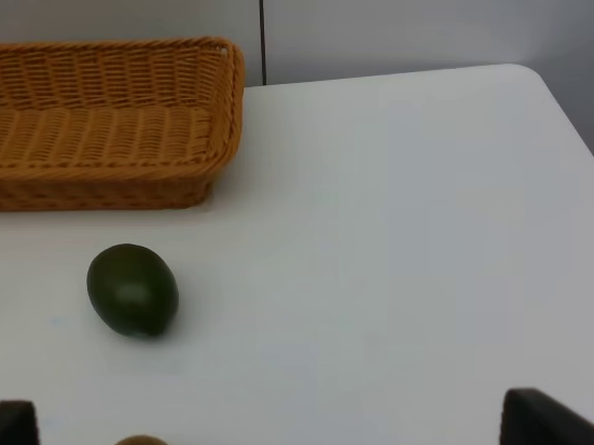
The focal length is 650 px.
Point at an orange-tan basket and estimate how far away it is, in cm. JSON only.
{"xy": [101, 124], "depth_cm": 65.4}
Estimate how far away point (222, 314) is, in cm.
47.8
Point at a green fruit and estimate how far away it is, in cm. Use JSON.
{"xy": [130, 282], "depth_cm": 43.2}
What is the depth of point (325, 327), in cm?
46.5
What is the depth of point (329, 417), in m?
0.415
